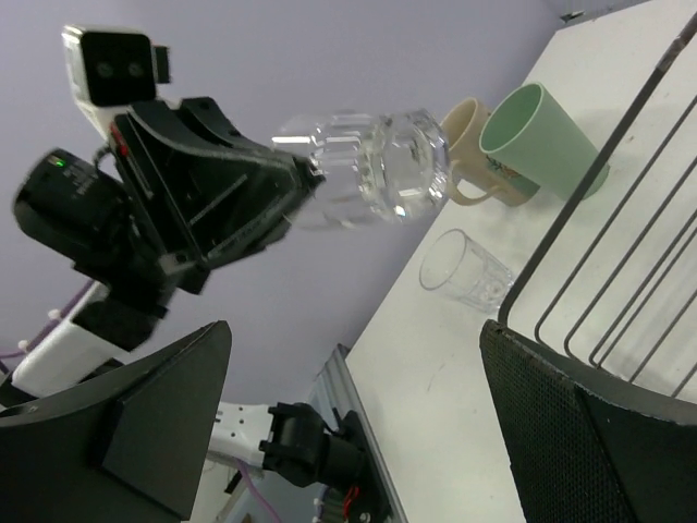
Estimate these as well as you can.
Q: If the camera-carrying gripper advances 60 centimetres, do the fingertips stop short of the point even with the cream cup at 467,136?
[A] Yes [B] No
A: [B] No
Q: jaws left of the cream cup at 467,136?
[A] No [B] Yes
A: [B] Yes
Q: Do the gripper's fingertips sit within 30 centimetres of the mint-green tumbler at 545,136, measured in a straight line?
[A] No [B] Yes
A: [A] No
